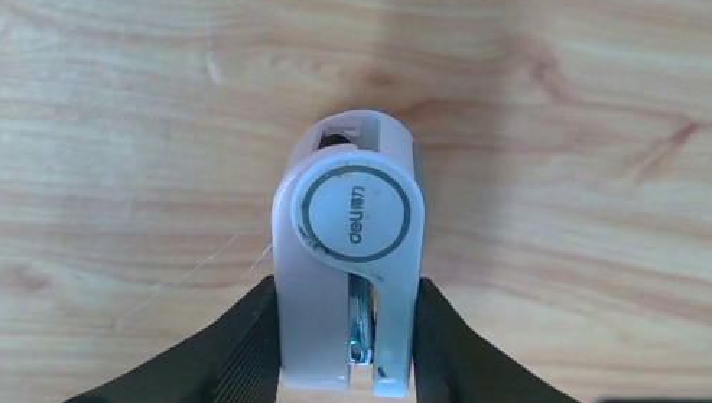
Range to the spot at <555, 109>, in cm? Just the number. 14.5
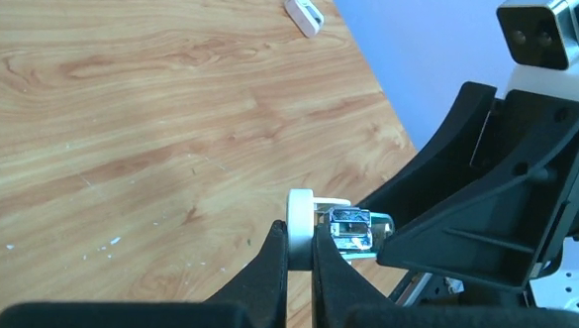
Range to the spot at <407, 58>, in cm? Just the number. 79.6
